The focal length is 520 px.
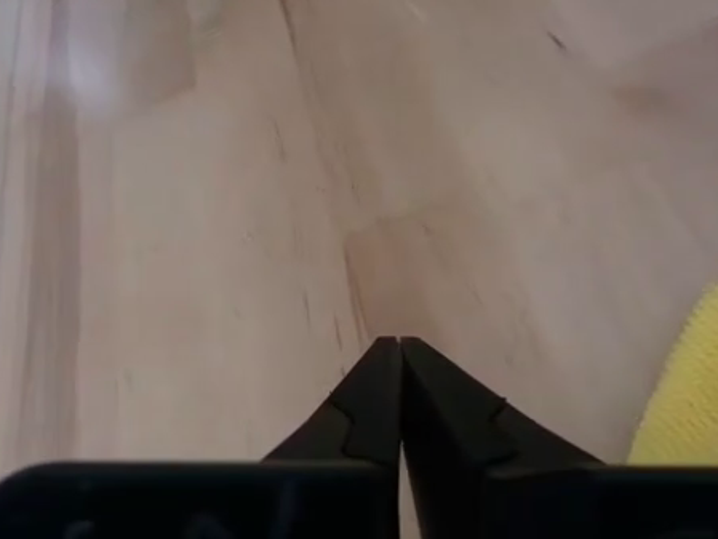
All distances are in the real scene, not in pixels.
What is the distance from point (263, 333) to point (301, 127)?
81mm

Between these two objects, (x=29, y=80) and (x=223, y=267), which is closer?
(x=223, y=267)

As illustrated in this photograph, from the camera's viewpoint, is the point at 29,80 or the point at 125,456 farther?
the point at 29,80

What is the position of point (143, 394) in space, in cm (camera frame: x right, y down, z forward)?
(-7.3, 4.2, 17.4)

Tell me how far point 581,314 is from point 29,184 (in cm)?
25.0

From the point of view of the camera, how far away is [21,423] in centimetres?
18.9

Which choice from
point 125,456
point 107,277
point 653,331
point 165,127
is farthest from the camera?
point 165,127

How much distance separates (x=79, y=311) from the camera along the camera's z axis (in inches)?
7.93

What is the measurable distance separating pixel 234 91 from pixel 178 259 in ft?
0.25

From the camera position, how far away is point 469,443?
6.3cm

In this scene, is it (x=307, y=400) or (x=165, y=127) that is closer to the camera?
(x=307, y=400)

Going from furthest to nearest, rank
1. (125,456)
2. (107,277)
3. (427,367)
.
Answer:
(107,277), (125,456), (427,367)

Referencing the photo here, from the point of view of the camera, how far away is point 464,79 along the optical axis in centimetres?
17.7

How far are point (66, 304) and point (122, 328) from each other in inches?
1.37

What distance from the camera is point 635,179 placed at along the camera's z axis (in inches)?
5.60

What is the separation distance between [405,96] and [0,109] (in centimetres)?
24.1

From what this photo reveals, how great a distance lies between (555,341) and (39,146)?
258 millimetres

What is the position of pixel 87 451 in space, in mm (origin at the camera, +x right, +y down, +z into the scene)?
(-92, 62, 173)

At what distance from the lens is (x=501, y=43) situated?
0.18m

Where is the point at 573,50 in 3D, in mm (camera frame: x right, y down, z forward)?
(69, -71, 166)

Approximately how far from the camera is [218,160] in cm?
20.6

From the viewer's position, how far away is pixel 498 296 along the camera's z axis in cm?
14.3

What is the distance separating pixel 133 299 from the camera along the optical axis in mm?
193
